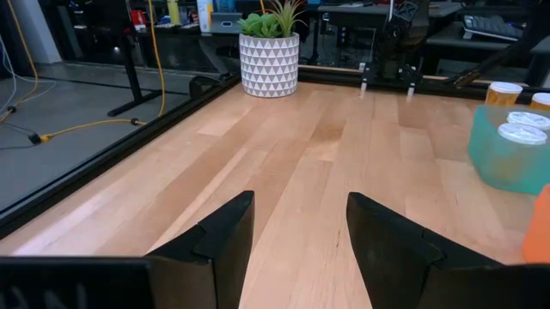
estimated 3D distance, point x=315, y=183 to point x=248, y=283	16.1 cm
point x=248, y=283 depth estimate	23.5 cm
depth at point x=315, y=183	35.8 cm
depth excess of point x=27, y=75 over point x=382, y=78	268.5 cm
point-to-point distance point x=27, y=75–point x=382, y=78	433.2 cm
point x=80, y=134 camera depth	212.6 cm
